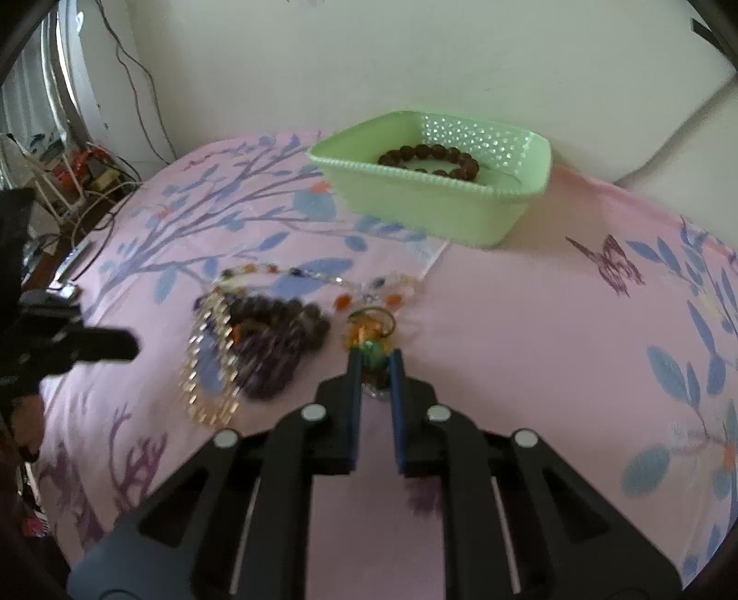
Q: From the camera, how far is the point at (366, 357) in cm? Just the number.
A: 12.1
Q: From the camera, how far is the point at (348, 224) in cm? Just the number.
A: 21.5
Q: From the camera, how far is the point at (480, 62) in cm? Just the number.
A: 19.8
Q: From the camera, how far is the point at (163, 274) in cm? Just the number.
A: 20.9
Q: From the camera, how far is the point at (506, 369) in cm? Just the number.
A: 12.5
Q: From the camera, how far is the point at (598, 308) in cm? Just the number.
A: 13.8
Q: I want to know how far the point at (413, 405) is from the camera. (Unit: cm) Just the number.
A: 8.5
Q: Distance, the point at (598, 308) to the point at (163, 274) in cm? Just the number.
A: 34.5
